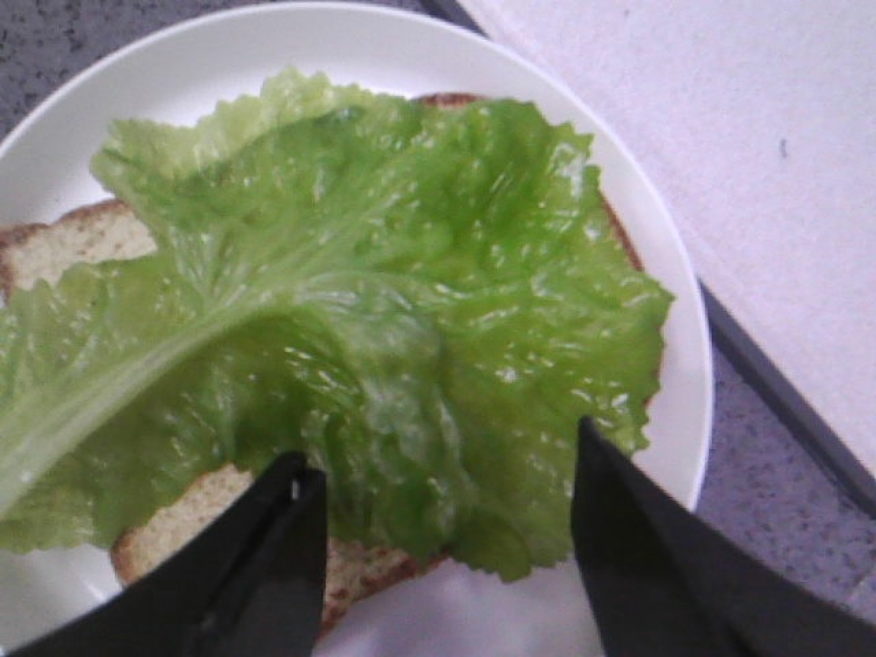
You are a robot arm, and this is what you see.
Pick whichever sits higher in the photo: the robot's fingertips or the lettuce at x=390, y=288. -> the lettuce at x=390, y=288
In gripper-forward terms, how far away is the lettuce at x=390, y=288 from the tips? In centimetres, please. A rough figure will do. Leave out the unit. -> 4
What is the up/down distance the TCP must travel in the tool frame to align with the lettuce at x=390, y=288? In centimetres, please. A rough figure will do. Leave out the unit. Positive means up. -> +3
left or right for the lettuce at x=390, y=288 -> left
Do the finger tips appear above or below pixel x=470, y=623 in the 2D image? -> above
